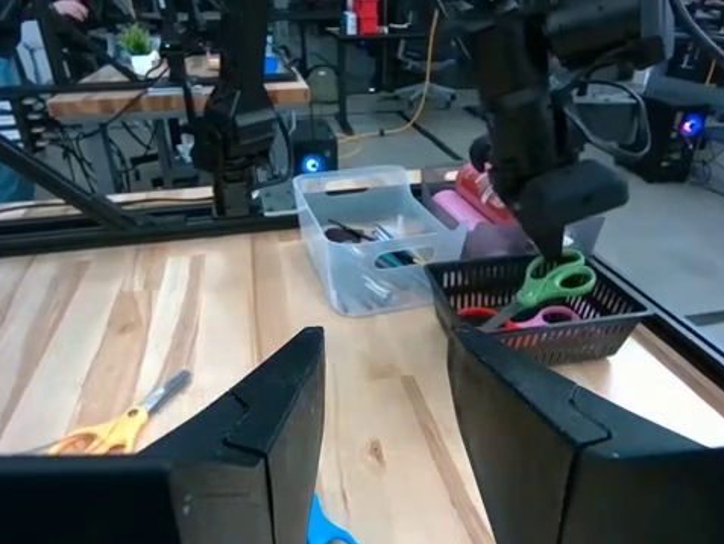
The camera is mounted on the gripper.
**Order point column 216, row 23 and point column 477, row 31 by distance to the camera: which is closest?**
point column 477, row 31

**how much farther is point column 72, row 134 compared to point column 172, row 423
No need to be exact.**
approximately 124 cm

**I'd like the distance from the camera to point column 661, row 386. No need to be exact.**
approximately 39 cm

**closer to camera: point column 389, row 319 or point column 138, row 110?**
point column 389, row 319

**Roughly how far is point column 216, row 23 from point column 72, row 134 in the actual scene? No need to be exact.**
approximately 135 cm

